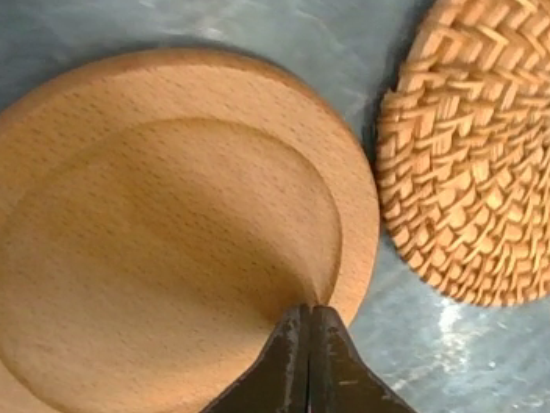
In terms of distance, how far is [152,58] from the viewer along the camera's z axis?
113 mm

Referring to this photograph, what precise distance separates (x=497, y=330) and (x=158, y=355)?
10.5 centimetres

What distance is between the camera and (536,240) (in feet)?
0.559

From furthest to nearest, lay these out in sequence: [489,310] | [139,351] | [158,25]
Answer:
[489,310] > [139,351] > [158,25]

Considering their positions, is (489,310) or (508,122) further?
(489,310)

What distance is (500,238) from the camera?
165 mm

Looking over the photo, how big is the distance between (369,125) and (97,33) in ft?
0.188

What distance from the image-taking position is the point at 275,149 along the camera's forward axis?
0.421ft

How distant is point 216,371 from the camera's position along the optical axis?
5.73 inches

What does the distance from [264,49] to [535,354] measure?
0.141 meters

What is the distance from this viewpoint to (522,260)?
0.173 metres

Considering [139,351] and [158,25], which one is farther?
[139,351]

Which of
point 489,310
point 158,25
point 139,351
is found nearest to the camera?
point 158,25

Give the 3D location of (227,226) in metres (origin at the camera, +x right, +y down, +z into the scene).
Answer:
(-0.009, 0.004, 0.131)

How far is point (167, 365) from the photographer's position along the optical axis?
140 mm

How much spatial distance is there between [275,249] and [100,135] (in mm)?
42

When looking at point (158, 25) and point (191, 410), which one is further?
point (191, 410)

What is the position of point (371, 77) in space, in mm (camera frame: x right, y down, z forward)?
(19, -26, 135)

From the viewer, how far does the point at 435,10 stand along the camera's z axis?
0.131 m

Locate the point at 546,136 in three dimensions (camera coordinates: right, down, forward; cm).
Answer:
(6.4, -1.6, 15.5)

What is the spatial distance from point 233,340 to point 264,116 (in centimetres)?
4.9

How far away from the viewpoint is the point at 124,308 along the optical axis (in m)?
0.130

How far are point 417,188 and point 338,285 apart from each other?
28mm
